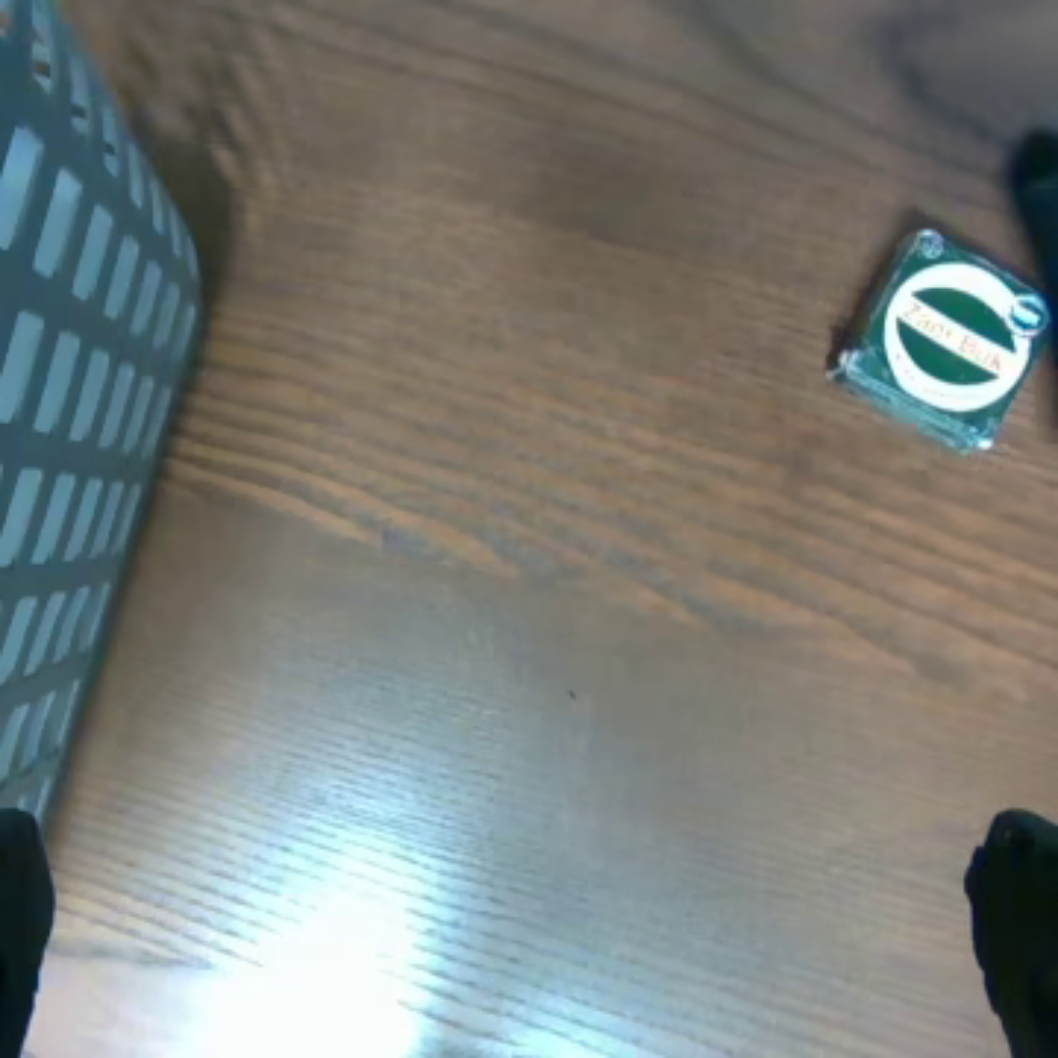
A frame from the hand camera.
The span of the green-and-white round label from edge to edge is 6cm.
